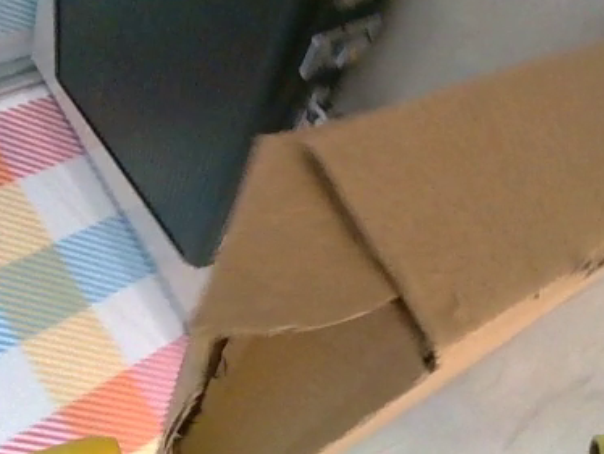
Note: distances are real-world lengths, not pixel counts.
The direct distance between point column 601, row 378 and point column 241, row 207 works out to 25 cm.
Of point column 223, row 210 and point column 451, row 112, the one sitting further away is point column 223, row 210.
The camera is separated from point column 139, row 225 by 74 cm.
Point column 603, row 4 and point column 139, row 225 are 60 cm apart.
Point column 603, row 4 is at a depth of 22 cm.
